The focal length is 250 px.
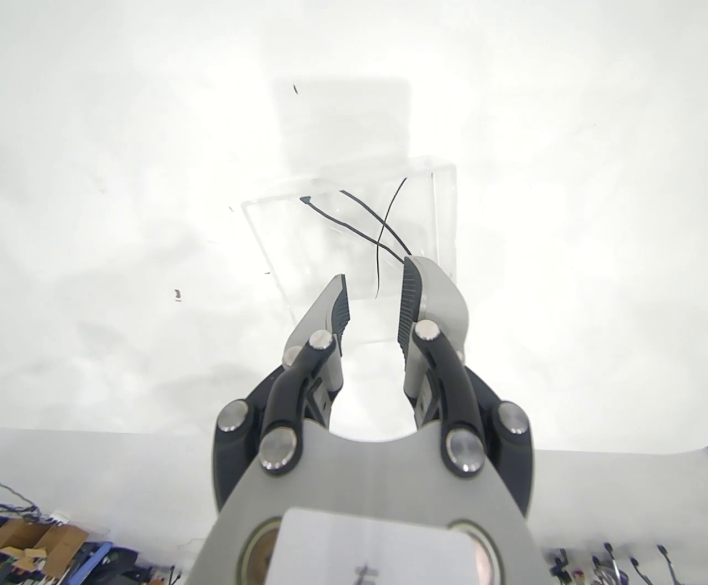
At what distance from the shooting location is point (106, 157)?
0.139 m

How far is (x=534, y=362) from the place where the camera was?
0.213 m

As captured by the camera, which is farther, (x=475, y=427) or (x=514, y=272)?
(x=514, y=272)

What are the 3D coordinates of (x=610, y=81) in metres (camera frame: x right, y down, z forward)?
(0.107, -0.087, 0.112)

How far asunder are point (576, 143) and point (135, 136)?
0.231 metres

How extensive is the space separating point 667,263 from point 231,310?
30.7cm

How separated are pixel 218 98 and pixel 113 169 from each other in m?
0.080

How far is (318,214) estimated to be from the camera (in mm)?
151

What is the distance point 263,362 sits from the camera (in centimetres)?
22.9

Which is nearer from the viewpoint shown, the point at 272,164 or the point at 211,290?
the point at 272,164

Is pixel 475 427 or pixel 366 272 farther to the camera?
pixel 366 272

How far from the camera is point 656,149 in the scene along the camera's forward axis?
0.125 meters

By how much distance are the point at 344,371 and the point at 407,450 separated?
0.599 feet

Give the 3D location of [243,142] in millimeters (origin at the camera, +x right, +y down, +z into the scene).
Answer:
(-71, -70, 132)

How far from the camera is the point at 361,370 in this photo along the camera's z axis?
0.751 ft

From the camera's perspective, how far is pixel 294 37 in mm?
109

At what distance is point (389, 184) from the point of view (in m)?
0.140

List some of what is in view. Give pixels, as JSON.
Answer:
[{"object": "clear tray", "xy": [444, 210]}]
